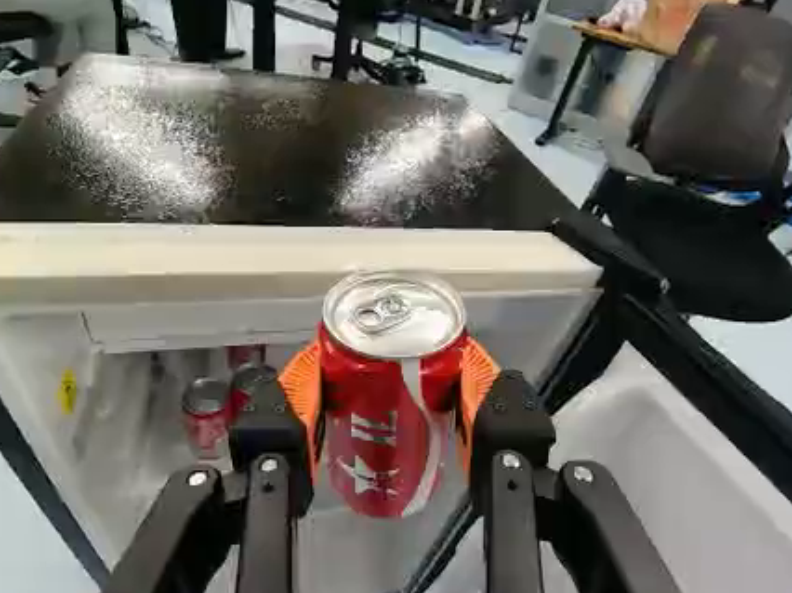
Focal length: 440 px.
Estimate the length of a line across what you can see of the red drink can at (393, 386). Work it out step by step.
True size ≈ 10.8 cm
Endpoints: (393, 274), (393, 515)
Size in the image = 515 - 274 = 241 px
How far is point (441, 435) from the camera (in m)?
0.18
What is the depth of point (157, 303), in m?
0.25
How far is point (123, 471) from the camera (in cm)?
44.3
